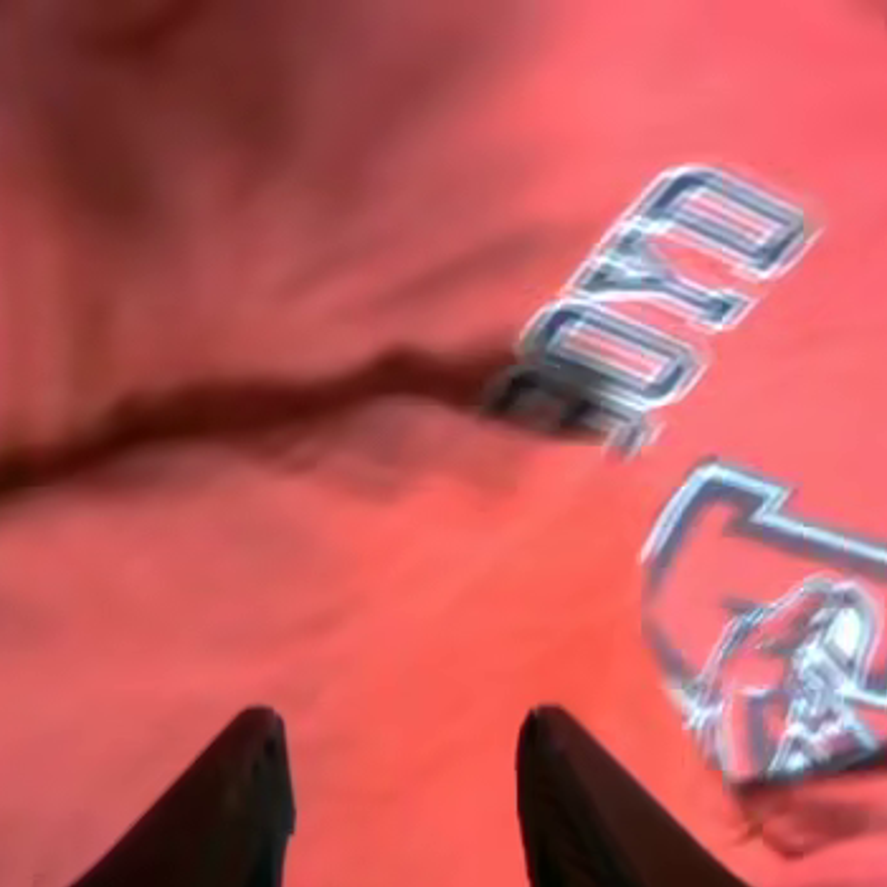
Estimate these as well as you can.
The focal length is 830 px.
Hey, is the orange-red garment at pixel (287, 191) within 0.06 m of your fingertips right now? nope
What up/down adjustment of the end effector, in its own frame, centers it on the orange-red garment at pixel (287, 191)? 0.045 m up
